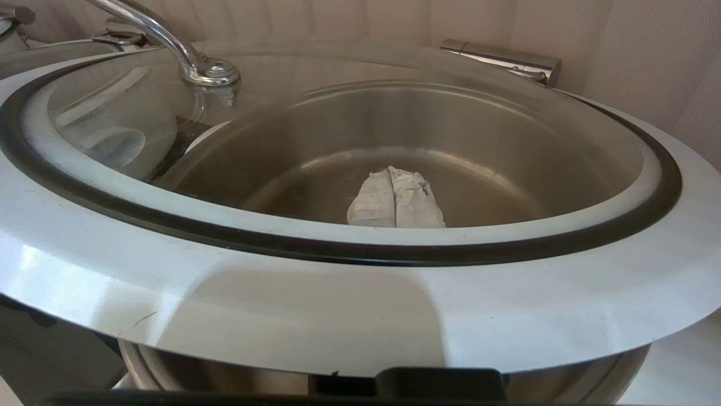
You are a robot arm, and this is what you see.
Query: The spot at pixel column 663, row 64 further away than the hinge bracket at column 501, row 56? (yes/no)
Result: no
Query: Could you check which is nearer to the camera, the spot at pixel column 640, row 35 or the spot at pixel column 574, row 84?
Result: the spot at pixel column 640, row 35
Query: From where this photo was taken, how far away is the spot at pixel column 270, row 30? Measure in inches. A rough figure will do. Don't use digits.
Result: nineteen inches
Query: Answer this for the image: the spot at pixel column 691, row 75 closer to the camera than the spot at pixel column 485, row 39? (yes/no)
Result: yes
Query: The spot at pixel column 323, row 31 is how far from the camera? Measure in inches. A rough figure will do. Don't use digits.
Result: seventeen inches
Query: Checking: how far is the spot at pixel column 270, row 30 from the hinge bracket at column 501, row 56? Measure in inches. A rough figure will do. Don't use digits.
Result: twelve inches
